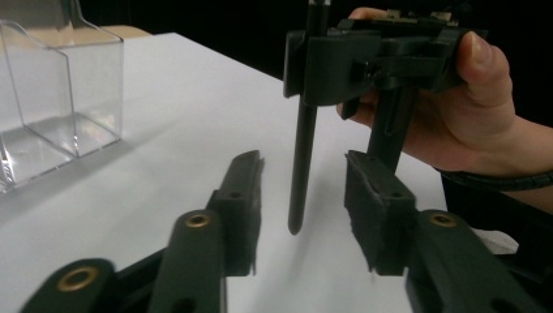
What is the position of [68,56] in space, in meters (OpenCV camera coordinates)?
(-0.123, -0.059, 0.166)

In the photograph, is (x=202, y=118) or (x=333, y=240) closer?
(x=333, y=240)

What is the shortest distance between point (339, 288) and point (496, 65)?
0.16 metres

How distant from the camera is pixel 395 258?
0.252 ft

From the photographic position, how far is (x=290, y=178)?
0.898 ft

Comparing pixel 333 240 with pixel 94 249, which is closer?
pixel 94 249

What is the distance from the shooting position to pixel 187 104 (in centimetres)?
32.6

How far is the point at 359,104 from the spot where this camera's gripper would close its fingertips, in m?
0.10

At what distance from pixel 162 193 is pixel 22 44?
116mm

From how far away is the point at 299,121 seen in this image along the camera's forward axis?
10.8 centimetres

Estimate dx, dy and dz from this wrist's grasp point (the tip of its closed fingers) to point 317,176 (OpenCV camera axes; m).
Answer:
(0.032, 0.013, 0.175)

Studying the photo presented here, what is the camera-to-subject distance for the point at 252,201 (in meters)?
0.08

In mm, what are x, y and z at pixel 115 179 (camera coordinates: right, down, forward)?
(-119, 17, 207)

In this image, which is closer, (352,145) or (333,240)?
(333,240)

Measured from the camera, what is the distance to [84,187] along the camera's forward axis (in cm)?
19.3

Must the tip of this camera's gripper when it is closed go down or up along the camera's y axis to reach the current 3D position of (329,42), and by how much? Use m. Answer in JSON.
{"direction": "up", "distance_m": 0.044}

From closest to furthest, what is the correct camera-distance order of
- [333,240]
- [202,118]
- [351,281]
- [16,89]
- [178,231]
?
[178,231] → [16,89] → [351,281] → [333,240] → [202,118]

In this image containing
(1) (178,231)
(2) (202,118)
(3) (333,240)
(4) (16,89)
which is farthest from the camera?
(2) (202,118)

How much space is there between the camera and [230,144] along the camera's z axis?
28.9 cm

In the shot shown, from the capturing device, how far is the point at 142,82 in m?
0.34

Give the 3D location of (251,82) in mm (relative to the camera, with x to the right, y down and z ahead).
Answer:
(-40, -115, 441)

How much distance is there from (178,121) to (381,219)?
26.0cm

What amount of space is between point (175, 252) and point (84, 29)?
0.22 metres

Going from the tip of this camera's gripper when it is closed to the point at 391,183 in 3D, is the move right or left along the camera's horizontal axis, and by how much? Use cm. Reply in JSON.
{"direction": "right", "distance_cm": 2.3}

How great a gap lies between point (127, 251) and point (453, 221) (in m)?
0.17

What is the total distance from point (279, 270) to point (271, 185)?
0.09 metres

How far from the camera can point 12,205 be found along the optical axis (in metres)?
0.17
